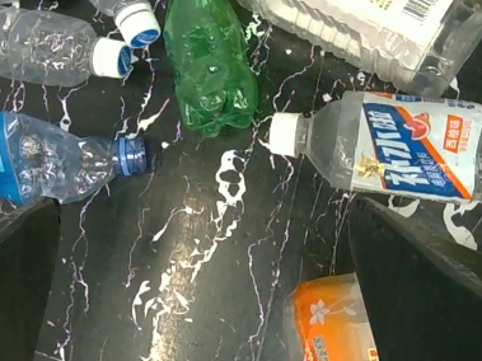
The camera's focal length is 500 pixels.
Loading items starting from the right side of the image, is the green bottle near (x=215, y=80) loaded after or before the cap near (x=136, y=22)?
1) before 2) after
=> 1
In standard pixel coordinates, does the cap near (x=136, y=22) have a smaller x-coordinate than the green bottle near (x=215, y=80)?
1) yes 2) no
=> 1
If you wanted to hide one of these under the other, which would go underneath, the green bottle near (x=215, y=80) or the cap near (x=136, y=22)?
1) the cap 2) the green bottle
=> 1
Rejecting the object shown higher in the frame, which of the blue-labelled bottle near (x=15, y=156) or the cap near (x=136, y=22) would be chosen?
1) the cap 2) the blue-labelled bottle
=> 2
